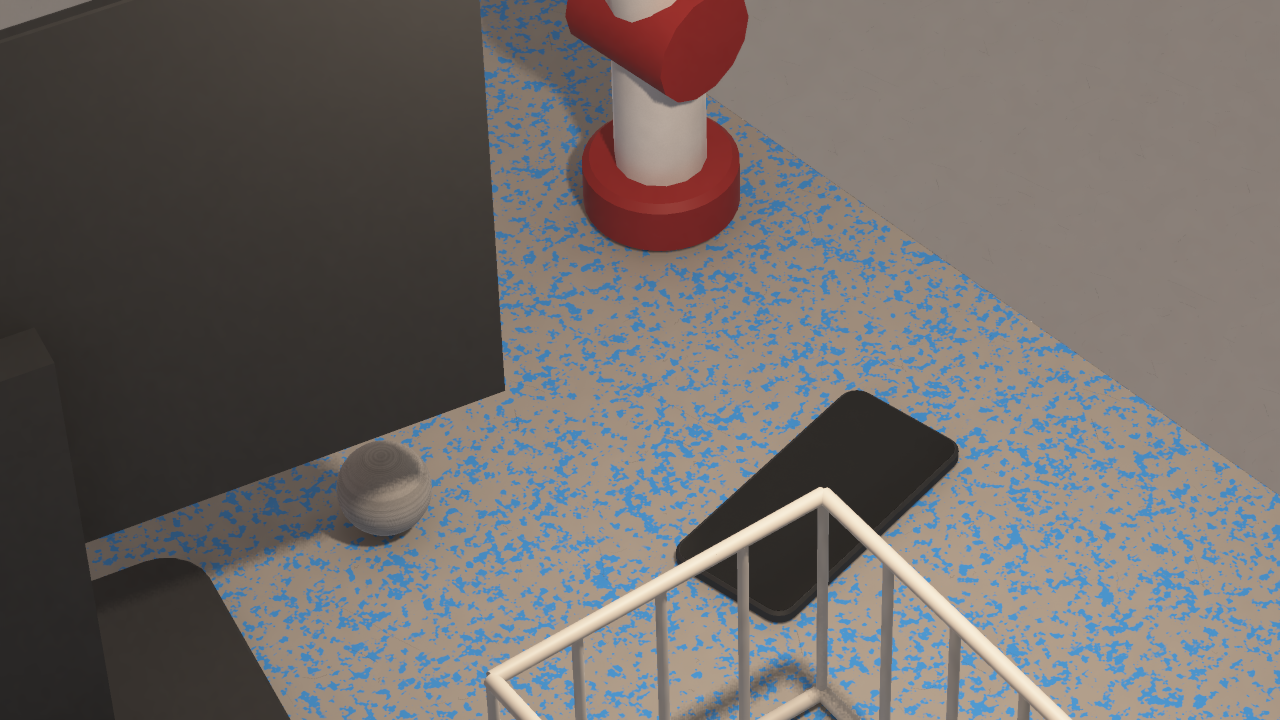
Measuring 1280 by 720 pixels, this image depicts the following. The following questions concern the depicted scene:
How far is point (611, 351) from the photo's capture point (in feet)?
7.522

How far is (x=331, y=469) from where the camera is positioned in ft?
7.339

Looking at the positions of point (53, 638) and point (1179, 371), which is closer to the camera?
point (53, 638)

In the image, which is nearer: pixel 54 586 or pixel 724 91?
pixel 54 586

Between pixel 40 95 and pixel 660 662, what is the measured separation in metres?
0.407

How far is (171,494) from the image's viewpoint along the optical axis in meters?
2.028

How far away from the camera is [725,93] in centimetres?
353.7

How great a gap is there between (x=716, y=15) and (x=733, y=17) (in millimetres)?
16

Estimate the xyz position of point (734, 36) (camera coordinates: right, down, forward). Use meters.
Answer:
(0.050, -0.170, 2.276)

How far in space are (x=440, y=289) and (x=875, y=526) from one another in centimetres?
29.5

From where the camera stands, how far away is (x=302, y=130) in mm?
1915

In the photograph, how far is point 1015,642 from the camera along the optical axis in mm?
2143

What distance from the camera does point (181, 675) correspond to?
2.127 meters

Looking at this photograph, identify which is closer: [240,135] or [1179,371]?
[240,135]

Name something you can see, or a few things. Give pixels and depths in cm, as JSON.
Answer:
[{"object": "phone", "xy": [840, 458], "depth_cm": 222.3}]

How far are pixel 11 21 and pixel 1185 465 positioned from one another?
5.405ft

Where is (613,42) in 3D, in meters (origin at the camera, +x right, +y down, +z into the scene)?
(-0.014, -0.166, 2.261)

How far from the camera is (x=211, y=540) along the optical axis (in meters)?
2.204
